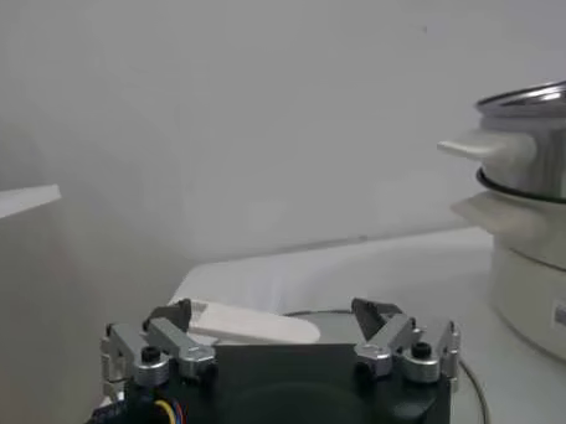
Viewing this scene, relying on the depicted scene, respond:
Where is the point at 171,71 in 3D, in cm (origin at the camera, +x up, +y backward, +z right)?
(24.2, -68.6, -19.2)

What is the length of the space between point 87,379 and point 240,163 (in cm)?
57.9

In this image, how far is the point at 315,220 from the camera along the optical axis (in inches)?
28.88

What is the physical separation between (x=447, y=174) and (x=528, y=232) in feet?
1.27

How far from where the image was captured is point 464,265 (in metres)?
0.57

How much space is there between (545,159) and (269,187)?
1.525ft

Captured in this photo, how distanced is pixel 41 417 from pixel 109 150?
63.9cm

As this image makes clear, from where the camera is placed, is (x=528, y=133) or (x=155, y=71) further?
(x=155, y=71)

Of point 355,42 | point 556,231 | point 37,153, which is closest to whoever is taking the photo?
point 556,231

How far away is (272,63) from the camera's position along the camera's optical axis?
67.6 centimetres

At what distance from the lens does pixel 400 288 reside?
539 millimetres

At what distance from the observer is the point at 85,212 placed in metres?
0.76

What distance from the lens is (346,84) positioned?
679 millimetres

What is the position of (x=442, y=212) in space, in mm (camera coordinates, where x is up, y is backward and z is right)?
(-1, -717, 270)

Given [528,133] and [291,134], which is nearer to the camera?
[528,133]

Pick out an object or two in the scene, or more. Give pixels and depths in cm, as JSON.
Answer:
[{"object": "handle", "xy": [242, 321], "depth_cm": 35.6}]

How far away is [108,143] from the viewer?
2.363 ft

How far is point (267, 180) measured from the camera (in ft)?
2.37
